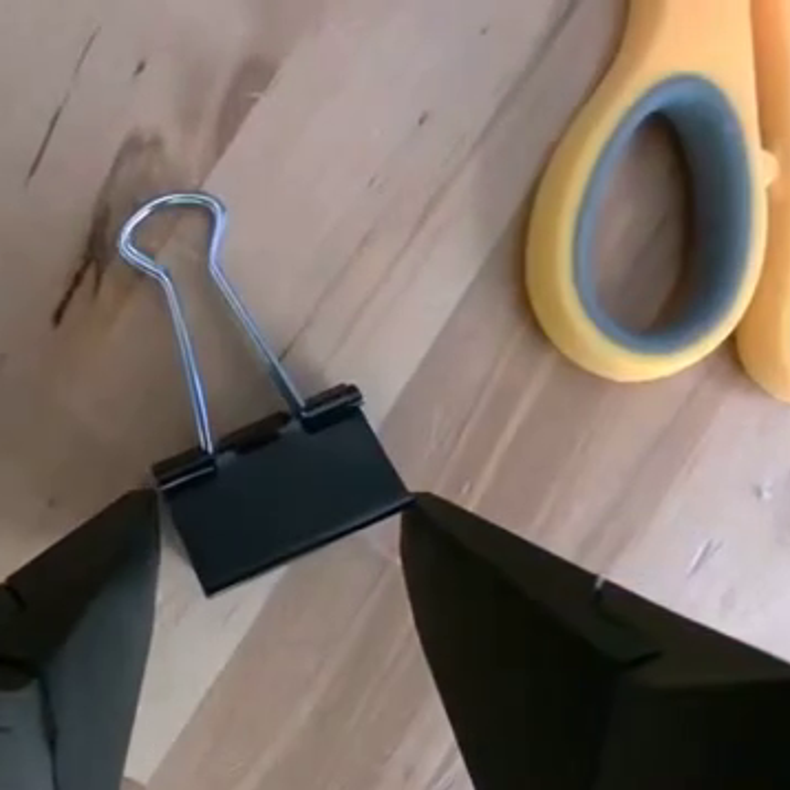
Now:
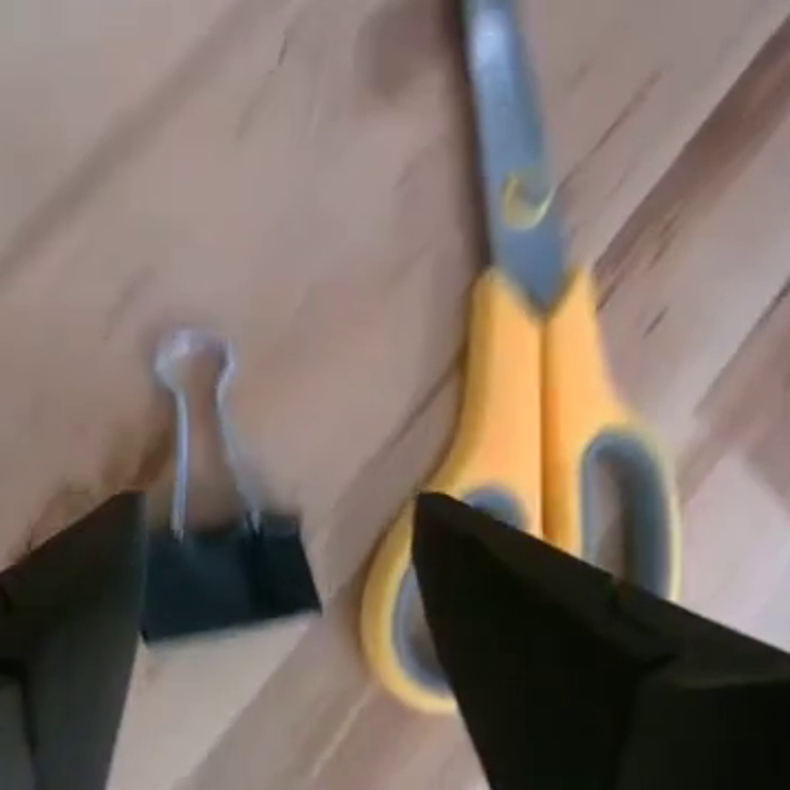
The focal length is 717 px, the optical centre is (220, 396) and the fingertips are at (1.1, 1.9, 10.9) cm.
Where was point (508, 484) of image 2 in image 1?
[706, 75]
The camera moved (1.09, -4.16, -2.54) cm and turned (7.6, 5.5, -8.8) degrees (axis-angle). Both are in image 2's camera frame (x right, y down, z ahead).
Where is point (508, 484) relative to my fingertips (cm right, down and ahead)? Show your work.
In image 1: (706, 75)
Lens distortion: small
With the camera's turn undone = (706, 75) rotated by (-7.6, -5.5, 8.8) degrees = (626, 262)
Parallax in y = 262 − 484 = -222 px
Pixels from centre = 262 − 396 = -134 px
Depth = (focal length × move down − pixels from centre × move ahead) / parallax = (717 × (-4.16) − (-134) × (-2.54)) / (-222) = (-2982.72 − 340.36) / (-222) = -3323.08 / (-222) = 15.0 cm
Right of the camera = (x − centre x) × depth / focal length = (508 − 220) × 15.0 / 717 = 6.0 cm
Down from the camera = (y − centre y) × depth / focal length = (484 − 396) × 15.0 / 717 = 1.8 cm
Offset = (right, down, depth) − fingertips = (6.0, 1.8, 15.0) − (1.1, 1.9, 10.9) = (4.9, -0.1, 4.1) cm
Between the fingers? no
